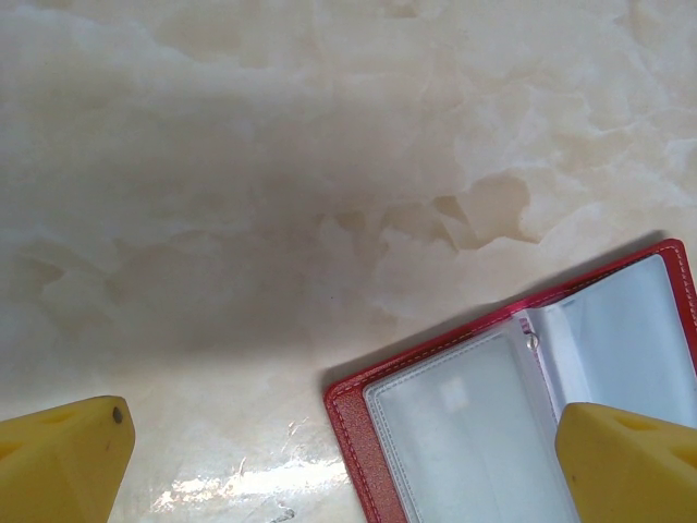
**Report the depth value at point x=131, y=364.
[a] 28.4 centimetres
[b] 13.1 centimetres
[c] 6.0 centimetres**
[b]

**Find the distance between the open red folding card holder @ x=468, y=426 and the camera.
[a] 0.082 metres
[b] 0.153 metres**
[b]

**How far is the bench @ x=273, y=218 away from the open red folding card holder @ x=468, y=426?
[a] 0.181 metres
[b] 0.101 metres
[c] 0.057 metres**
[b]

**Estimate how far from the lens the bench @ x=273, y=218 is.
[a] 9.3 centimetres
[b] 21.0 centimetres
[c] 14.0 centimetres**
[c]

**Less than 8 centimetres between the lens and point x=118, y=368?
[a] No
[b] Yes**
[a]

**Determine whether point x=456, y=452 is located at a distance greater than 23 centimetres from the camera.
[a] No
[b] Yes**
[a]

